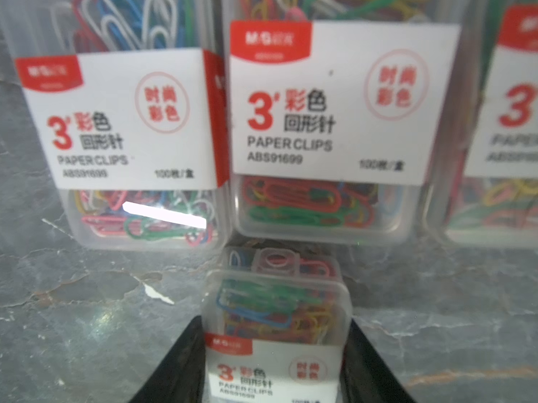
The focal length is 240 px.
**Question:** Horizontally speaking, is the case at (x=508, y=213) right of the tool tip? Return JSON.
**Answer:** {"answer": true}

